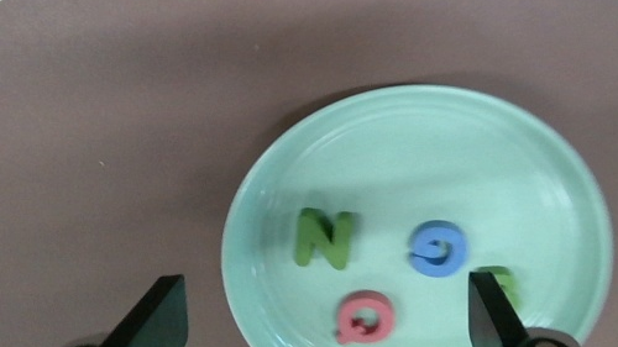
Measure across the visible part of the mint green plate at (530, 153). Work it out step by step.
Actual size ≈ 19.6 cm
Edge pixels: (223, 243), (612, 243)
Size in pixels = 612 - 223 = 389 px
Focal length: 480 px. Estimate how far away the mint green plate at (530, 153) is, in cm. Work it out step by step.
Depth = focal length · actual size / size in pixels = 480 · 19.6 / 389 = 24.2 cm
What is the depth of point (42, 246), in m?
0.276
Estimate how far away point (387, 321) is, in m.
0.271
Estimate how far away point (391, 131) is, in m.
0.247
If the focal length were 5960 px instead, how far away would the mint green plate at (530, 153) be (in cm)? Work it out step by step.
Depth = focal length · actual size / size in pixels = 5960 · 19.6 / 389 = 300.3 cm
